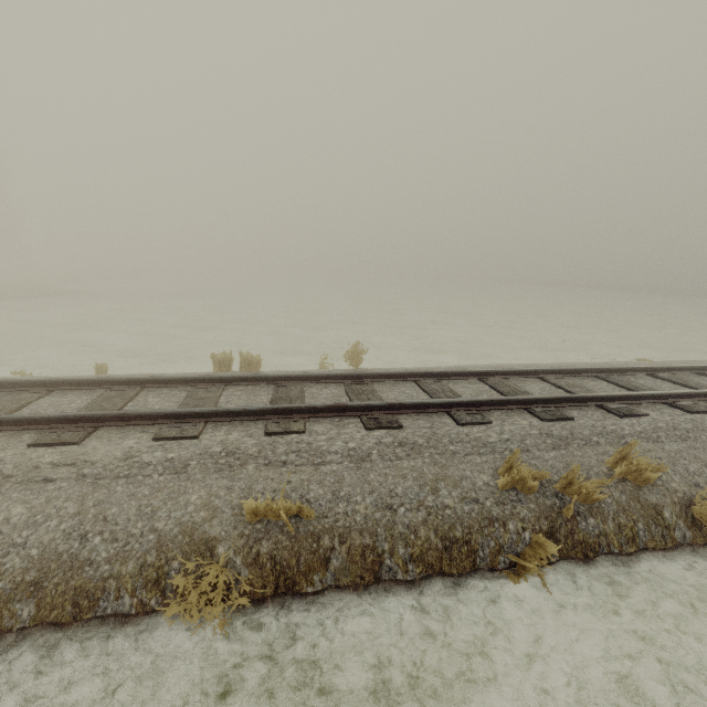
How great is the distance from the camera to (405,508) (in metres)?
3.83

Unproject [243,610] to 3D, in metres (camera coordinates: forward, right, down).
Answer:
(3.24, -1.01, 2.36)

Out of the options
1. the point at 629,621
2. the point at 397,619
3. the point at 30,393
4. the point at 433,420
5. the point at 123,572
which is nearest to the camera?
the point at 123,572

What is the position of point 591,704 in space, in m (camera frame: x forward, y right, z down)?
(3.05, 2.06, 3.03)

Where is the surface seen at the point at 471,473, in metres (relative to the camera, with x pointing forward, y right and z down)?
(4.37, 1.45, 1.48)

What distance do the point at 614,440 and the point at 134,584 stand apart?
20.5ft

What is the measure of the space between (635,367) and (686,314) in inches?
1179

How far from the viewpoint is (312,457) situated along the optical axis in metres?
4.50

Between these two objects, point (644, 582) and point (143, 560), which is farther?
point (644, 582)

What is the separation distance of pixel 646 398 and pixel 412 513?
5.38m

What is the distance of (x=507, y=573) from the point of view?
3.63 m

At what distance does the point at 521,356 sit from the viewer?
588 inches

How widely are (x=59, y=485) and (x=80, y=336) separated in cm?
1417

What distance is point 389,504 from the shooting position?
12.6ft

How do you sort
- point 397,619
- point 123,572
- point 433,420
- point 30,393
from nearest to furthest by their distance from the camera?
point 123,572, point 397,619, point 433,420, point 30,393

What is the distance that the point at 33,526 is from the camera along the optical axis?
3393mm

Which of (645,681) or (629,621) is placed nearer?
(645,681)

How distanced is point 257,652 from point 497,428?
3994 millimetres

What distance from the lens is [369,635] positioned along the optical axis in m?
3.35

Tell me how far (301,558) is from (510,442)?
128 inches

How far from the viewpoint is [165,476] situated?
13.5 feet

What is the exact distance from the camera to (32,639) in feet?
9.72

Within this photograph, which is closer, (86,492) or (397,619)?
(397,619)
